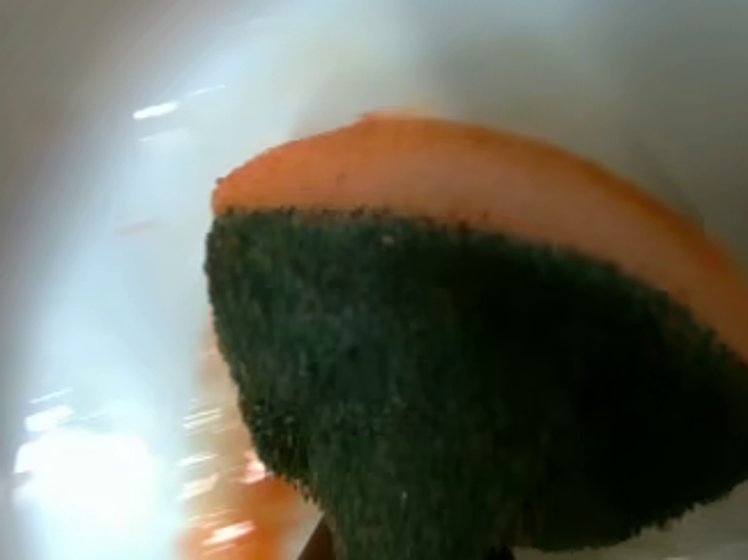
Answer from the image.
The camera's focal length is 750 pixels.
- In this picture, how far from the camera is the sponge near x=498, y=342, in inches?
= 2.7
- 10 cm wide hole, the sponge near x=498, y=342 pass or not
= Yes
